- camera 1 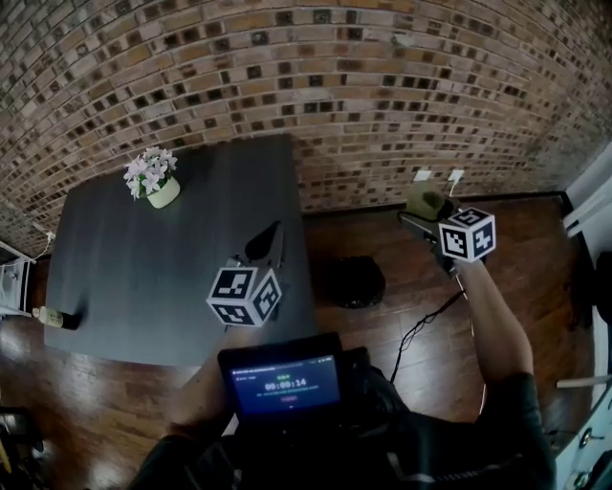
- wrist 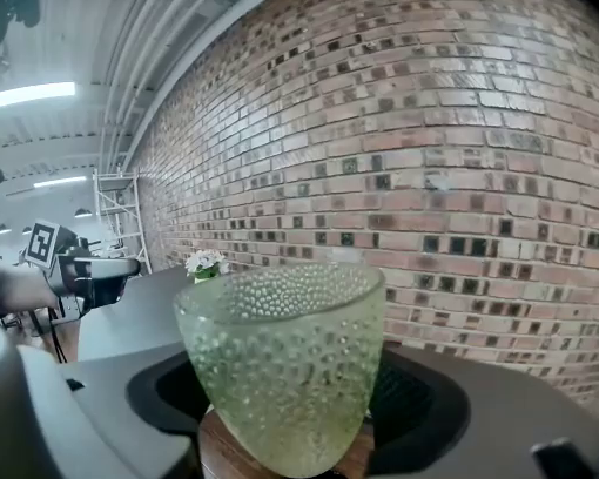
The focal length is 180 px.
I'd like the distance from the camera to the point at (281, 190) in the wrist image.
~70.7 centimeters

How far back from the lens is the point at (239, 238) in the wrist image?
~89.8 centimeters

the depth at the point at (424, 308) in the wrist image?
~48.7 centimeters

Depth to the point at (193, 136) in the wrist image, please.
~100.0 centimeters

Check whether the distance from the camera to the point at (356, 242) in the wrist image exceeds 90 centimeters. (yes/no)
No

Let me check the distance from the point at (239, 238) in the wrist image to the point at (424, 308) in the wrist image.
~86.3 centimeters

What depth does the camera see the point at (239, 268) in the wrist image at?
~94.4 centimeters

